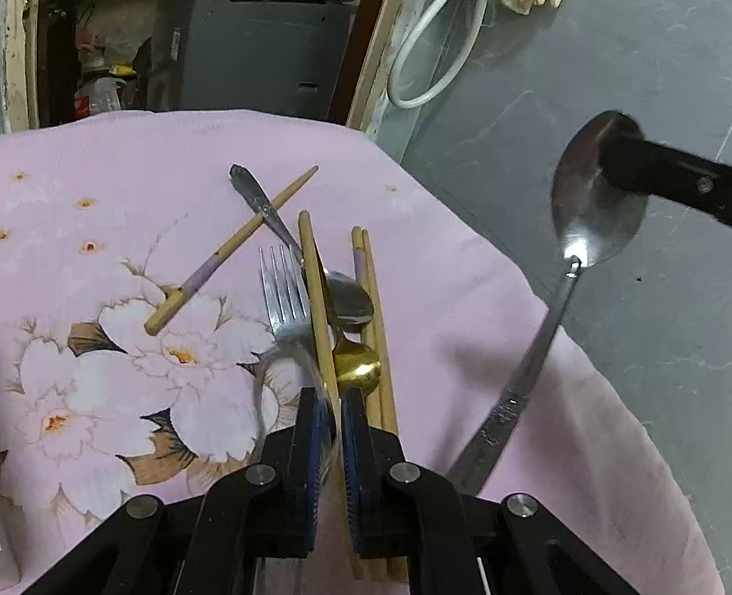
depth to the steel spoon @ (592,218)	119 mm
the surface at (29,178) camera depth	193 mm
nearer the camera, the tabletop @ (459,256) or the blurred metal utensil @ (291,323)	The blurred metal utensil
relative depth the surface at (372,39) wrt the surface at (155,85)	-332 mm
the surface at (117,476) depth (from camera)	116 mm
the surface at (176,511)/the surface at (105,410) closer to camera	The surface at (176,511)
